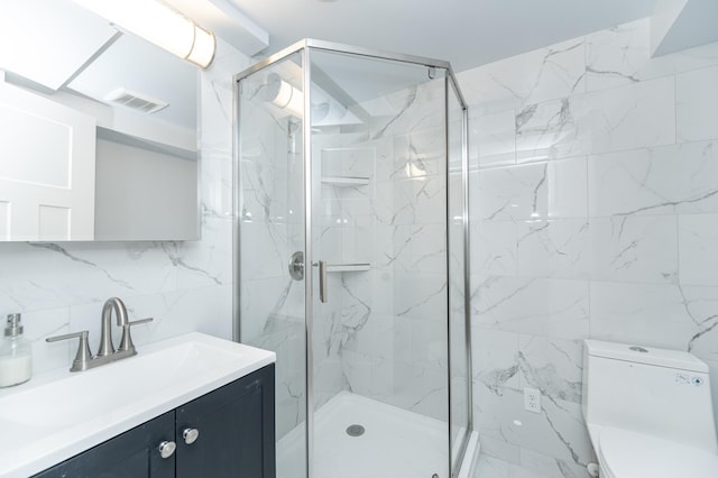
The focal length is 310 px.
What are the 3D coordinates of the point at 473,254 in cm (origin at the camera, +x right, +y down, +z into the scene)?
(67, 9, 180)

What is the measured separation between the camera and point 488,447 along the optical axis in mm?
1748

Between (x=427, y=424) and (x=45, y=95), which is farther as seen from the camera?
(x=427, y=424)

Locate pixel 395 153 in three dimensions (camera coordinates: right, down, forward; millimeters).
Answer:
(203, -477, 1726)

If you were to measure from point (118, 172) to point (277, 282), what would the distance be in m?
0.69

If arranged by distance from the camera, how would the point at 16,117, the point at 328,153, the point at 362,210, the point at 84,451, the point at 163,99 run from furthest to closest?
the point at 362,210
the point at 328,153
the point at 163,99
the point at 16,117
the point at 84,451

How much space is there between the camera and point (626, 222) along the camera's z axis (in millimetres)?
1446

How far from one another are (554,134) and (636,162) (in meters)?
0.37

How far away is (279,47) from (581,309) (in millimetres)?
2016

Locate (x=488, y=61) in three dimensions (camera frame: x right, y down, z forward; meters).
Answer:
(0.73, -1.00, 1.75)

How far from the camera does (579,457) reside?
153cm

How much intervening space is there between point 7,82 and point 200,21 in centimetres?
77

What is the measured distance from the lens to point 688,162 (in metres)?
1.34

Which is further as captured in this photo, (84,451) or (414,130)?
(414,130)

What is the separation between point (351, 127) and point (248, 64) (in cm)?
60

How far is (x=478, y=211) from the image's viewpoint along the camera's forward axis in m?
1.78

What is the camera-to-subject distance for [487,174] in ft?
5.76

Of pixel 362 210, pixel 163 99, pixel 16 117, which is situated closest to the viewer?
pixel 16 117

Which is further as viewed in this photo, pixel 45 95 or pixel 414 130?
pixel 414 130

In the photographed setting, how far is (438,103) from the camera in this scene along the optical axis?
157 centimetres

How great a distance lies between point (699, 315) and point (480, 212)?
1.00 m

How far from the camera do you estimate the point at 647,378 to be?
1.30 metres

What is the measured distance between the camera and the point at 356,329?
71.9 inches
